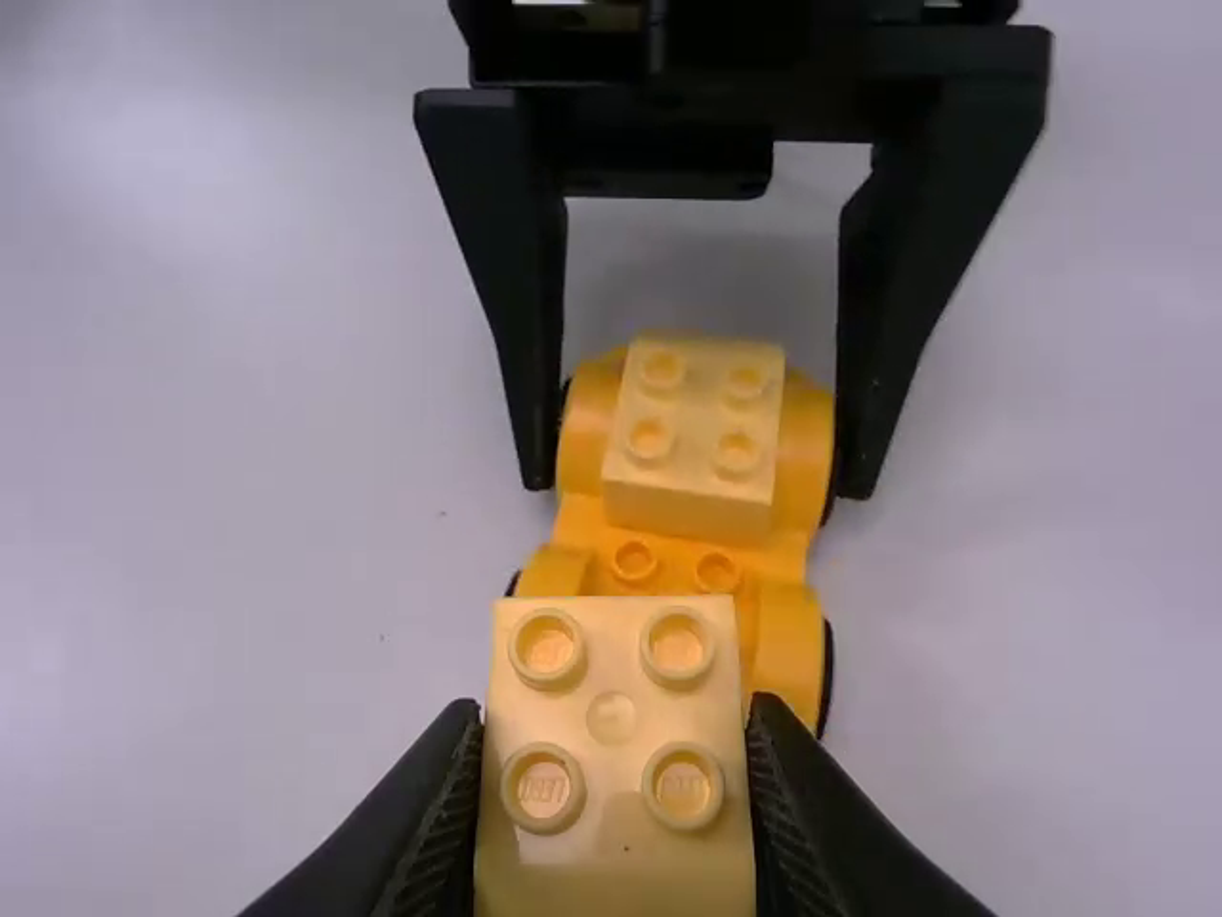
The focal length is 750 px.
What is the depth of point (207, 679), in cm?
15.9
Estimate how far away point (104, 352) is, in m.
0.207
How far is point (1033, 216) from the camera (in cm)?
22.4
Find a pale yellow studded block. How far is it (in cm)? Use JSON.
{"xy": [613, 803], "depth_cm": 8.5}
